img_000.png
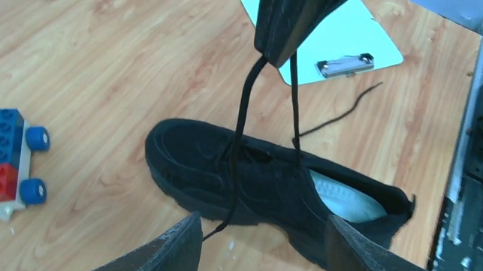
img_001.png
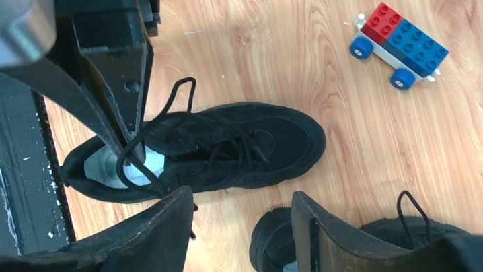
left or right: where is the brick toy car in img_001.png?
right
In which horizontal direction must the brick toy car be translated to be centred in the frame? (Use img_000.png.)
right
